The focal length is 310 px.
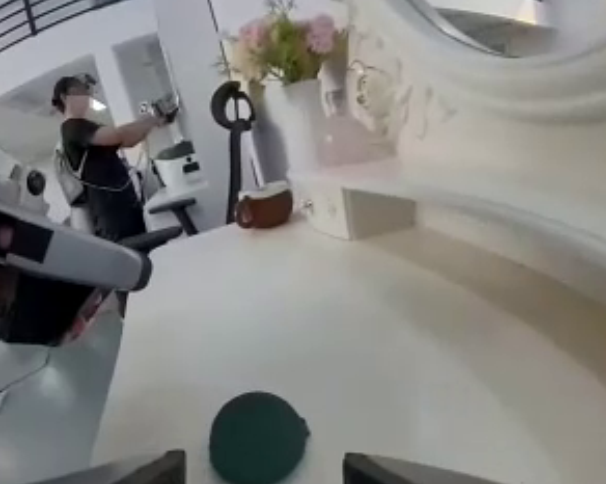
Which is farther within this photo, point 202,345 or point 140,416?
point 202,345

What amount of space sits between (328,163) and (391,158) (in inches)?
3.52

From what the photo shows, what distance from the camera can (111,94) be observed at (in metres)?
2.794

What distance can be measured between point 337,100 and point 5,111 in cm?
428.6

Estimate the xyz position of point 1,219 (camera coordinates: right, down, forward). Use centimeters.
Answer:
(-16.2, -2.1, 12.8)

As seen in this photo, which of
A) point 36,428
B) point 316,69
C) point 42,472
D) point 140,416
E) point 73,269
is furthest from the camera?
point 36,428

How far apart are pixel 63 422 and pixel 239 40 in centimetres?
171.1

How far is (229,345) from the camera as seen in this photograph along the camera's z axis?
9.64 inches

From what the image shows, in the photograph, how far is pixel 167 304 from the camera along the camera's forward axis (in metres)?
0.345

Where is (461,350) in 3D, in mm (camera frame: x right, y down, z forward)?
(110, 69, 196)

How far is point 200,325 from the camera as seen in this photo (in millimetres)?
287

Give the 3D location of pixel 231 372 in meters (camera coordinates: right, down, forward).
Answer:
(-0.052, 0.095, 0.211)

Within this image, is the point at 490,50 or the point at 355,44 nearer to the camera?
the point at 490,50

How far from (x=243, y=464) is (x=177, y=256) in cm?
44.7

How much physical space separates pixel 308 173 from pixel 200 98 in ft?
4.247

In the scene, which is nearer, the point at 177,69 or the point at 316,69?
the point at 316,69

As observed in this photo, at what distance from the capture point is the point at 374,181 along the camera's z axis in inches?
12.20

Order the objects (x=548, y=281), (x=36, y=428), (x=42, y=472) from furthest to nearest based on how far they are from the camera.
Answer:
1. (x=36, y=428)
2. (x=42, y=472)
3. (x=548, y=281)

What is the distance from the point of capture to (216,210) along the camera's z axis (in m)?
1.570

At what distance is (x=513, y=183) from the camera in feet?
0.774

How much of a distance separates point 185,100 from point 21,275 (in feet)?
5.087

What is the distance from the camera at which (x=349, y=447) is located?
5.50 inches

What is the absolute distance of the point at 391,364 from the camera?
196 mm
